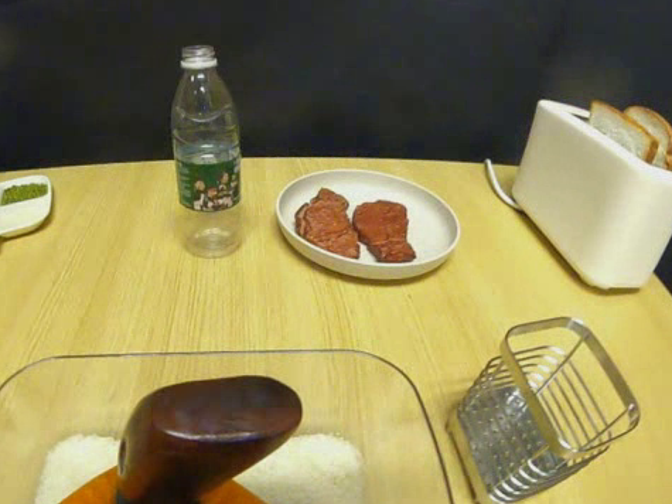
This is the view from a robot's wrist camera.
- whats closer to the camera pixel 77,102 or the plastic bottle located at 207,153
- the plastic bottle located at 207,153
- Pick the nearer of pixel 413,344 and pixel 270,183.
- pixel 413,344
- Tell me how far into the scene pixel 323,27 sits, measured from the camera.
- 0.596 m
- What's the z-distance of pixel 514,256 from the camera?
- 0.506 m
